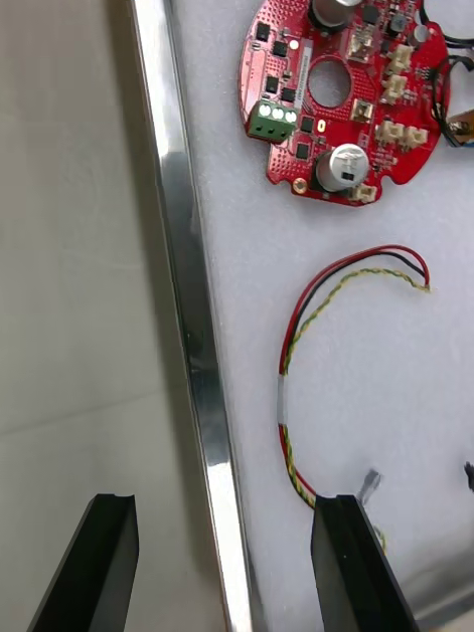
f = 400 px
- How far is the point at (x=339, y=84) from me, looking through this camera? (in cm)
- 17.4 centimeters.
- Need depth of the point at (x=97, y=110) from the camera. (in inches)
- 5.7 inches.
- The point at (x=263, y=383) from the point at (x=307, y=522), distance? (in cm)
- 8.4 centimeters.
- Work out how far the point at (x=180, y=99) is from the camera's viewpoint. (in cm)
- 14.6 centimeters.
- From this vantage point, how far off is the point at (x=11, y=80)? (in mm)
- 133 millimeters.
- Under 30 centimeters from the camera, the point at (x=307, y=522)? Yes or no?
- Yes.
